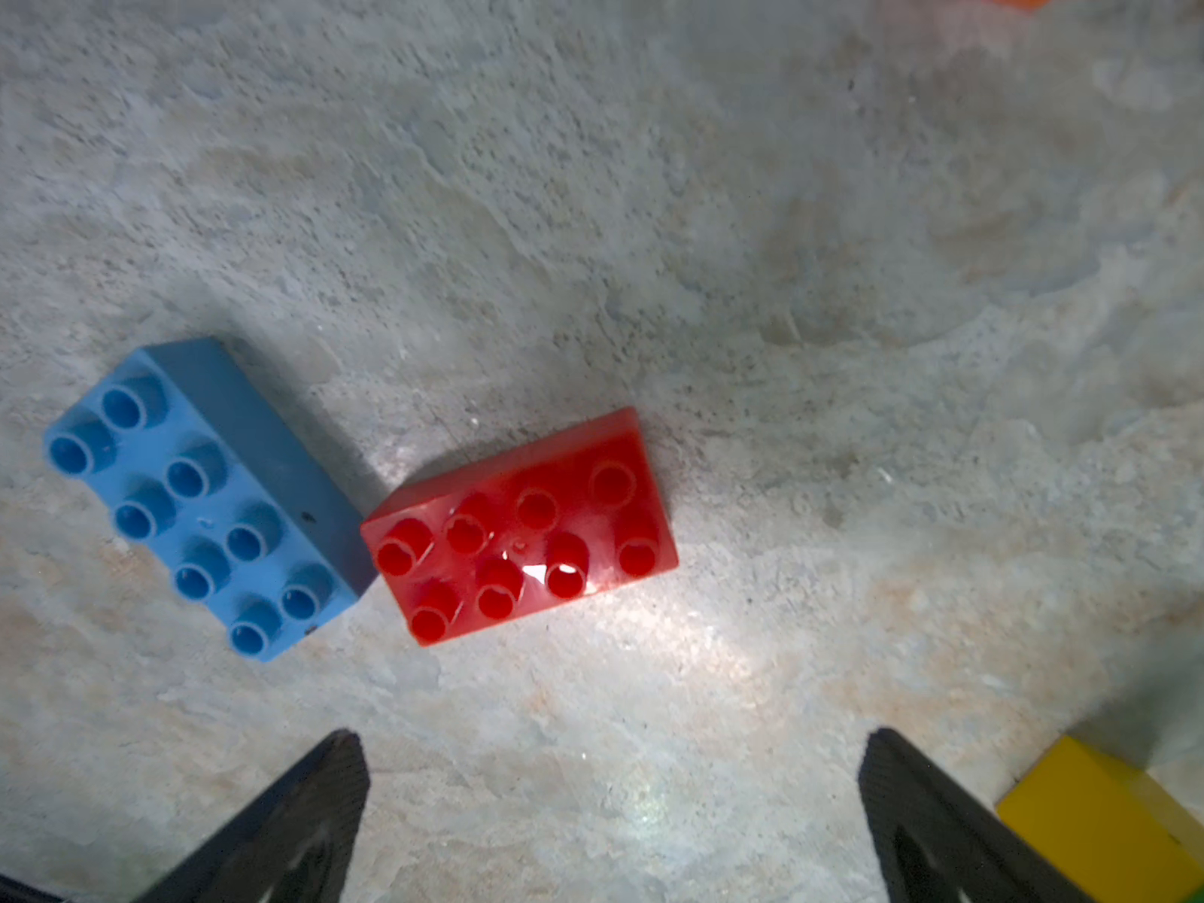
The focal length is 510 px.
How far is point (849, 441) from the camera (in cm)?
12.4
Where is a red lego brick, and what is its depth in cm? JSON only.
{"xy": [537, 528], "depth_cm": 10.7}
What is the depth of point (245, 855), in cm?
6.7
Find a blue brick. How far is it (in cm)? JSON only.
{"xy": [180, 446], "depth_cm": 10.8}
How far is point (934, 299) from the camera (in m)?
0.114
